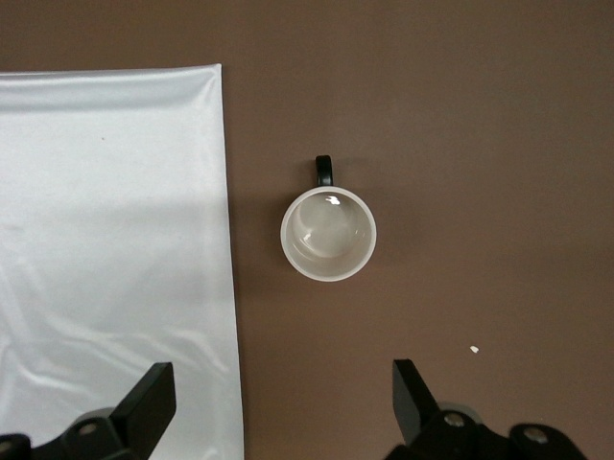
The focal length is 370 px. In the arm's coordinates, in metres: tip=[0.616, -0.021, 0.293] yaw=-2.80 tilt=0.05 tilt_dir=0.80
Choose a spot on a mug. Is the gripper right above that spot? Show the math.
Mug: pixel (329, 235)
Going straight down, the gripper lands at: (309, 246)
Error right in the picture ≈ 0.024 m
Error up in the picture ≈ 0.014 m
Picture right, in the arm's axes = (cos(yaw), sin(yaw)) = (cos(-2.80), sin(-2.80)) = (-0.942, -0.335)
Picture up, in the arm's axes = (-sin(yaw), cos(yaw)) = (0.335, -0.942)
Move = error right × picture right + error up × picture up = 0.024 × (-0.942, -0.335) + 0.014 × (0.335, -0.942) = (-0.018, -0.021) m
Goal = tip + move = (0.616, -0.021) + (-0.018, -0.021) = (0.598, -0.042) m
Length of the move = √((-0.018)² + (-0.021)²) = 0.028 m
Lined up (within 0.02 m)? 0.028 ≥ 0.02, so no
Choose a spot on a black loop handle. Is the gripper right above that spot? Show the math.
Black loop handle: pixel (322, 162)
Going straight down, the gripper lands at: (309, 246)
Error right in the picture ≈ 0.017 m
Error up in the picture ≈ 0.100 m
Picture right, in the arm's axes = (cos(yaw), sin(yaw)) = (cos(-2.80), sin(-2.80)) = (-0.942, -0.335)
Picture up, in the arm's axes = (-sin(yaw), cos(yaw)) = (0.335, -0.942)
Move = error right × picture right + error up × picture up = 0.017 × (-0.942, -0.335) + 0.100 × (0.335, -0.942) = (0.017, -0.100) m
Goal = tip + move = (0.616, -0.021) + (0.017, -0.100) = (0.633, -0.121) m
Length of the move = √(0.017² + (-0.100)²) = 0.101 m
Lined up (within 0.02 m)? 0.101 ≥ 0.02, so no
